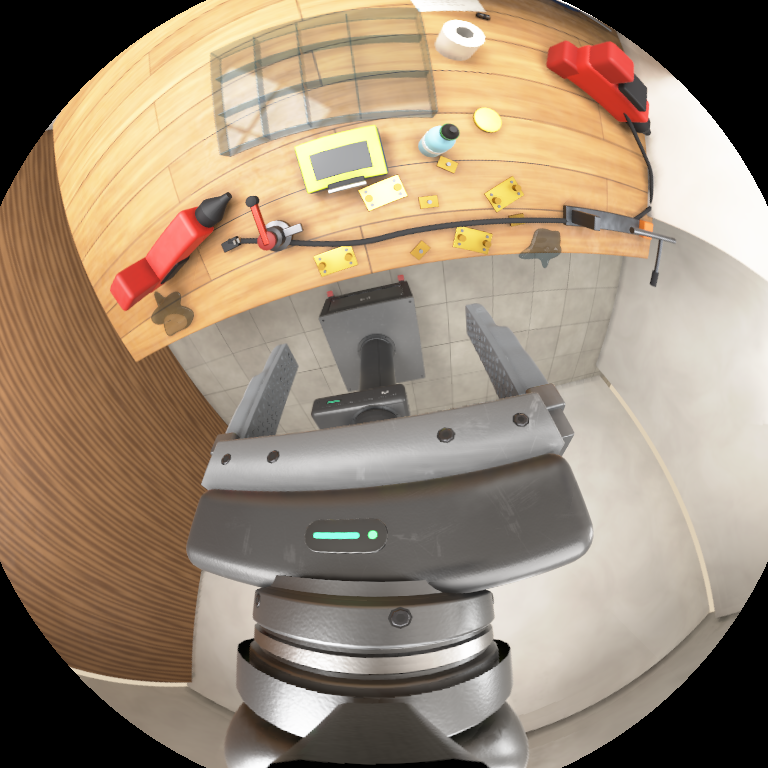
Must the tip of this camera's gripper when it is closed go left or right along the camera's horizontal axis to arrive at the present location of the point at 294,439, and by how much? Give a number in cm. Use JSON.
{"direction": "left", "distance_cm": 2.2}

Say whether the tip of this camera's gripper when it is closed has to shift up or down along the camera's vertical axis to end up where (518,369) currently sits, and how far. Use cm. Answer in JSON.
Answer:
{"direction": "down", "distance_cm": 2.3}

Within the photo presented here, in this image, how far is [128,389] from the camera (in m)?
1.081

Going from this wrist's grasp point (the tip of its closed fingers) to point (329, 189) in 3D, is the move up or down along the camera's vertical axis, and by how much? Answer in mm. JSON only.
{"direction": "up", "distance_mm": 356}

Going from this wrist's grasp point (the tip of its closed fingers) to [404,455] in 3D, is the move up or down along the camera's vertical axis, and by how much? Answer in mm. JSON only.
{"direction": "down", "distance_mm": 47}

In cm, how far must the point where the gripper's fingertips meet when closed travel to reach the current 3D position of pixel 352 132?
50.8

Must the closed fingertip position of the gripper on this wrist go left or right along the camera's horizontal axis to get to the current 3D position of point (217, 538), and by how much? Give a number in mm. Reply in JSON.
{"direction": "left", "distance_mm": 40}

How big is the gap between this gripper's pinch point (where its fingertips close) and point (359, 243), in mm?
490

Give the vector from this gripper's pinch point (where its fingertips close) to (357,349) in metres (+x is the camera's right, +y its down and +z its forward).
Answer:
(-0.130, -0.147, 1.135)

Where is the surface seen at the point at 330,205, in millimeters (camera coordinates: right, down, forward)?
(-124, -414, 483)

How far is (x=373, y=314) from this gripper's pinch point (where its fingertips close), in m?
1.059

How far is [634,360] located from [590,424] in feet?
2.109

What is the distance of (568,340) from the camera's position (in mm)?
1637

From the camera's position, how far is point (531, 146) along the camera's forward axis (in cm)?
35.6

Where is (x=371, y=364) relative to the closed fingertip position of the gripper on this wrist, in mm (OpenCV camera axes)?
(-48, -54, 934)

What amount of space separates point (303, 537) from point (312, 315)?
1.545 m

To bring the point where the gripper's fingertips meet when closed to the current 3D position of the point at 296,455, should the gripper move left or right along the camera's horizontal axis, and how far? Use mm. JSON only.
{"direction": "left", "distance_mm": 20}

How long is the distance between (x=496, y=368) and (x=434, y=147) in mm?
496

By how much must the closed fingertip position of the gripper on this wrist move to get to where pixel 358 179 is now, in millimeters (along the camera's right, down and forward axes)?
(-45, -374, 236)

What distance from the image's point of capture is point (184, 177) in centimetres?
35.4
